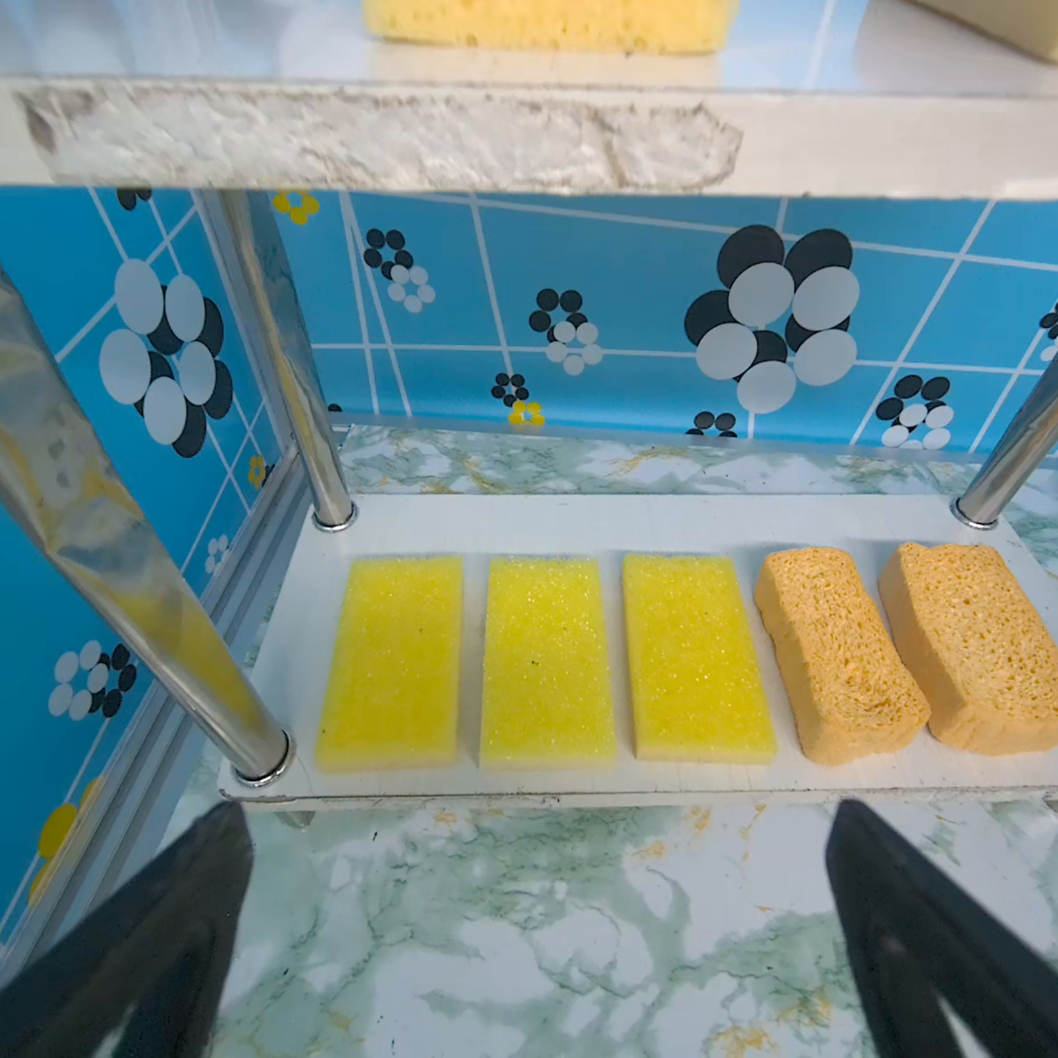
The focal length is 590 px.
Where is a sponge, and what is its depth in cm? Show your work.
Pixel: (701, 707)
Edges: (691, 557), (707, 760)
Apparent size = √((707 - 691)² + (760 - 557)²) = 204 px
Actual size ≈ 11.1 cm
Distance from the camera = focal length × actual size / apparent size = 590 × 11.1 / 204 = 32.1 cm
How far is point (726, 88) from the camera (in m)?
0.096
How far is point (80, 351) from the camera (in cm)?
36.6
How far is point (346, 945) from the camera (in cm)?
30.4
